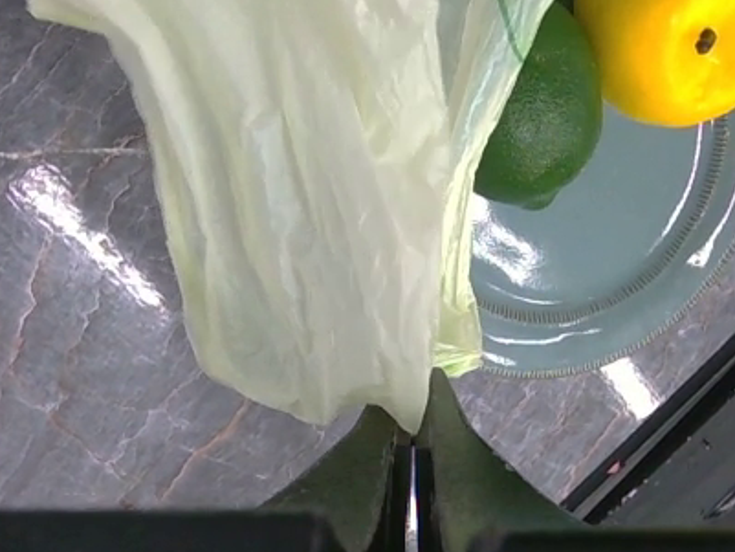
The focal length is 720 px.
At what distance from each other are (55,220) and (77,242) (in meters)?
0.011

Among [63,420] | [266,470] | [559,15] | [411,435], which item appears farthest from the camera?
[266,470]

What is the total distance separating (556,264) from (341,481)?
0.269 meters

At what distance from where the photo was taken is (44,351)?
28.7cm

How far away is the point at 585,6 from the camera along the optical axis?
0.867 feet

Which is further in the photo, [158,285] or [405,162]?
[158,285]

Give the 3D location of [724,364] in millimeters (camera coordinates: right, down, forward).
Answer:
(214, 53, 412)

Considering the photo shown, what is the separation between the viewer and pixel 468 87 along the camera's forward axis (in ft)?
0.430

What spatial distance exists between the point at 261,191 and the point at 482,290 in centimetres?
22.5

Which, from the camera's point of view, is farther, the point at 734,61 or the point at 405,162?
the point at 734,61

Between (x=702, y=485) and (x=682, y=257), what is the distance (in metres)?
0.168

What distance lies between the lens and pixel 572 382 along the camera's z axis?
0.375 meters

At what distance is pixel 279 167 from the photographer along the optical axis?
0.391 ft

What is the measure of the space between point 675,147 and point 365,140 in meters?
0.270

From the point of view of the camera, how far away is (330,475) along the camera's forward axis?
0.090 meters

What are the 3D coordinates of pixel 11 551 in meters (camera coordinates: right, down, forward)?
(-0.016, 0.013, 0.034)

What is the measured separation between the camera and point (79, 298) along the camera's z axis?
0.285m

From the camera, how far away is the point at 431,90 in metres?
0.115

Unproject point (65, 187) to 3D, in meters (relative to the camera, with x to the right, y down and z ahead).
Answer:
(-0.110, -0.032, 0.271)

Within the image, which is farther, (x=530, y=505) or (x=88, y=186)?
(x=88, y=186)

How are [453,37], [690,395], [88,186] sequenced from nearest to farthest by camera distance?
[453,37] → [88,186] → [690,395]

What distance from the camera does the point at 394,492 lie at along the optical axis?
8.5cm

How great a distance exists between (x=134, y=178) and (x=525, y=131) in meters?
0.146
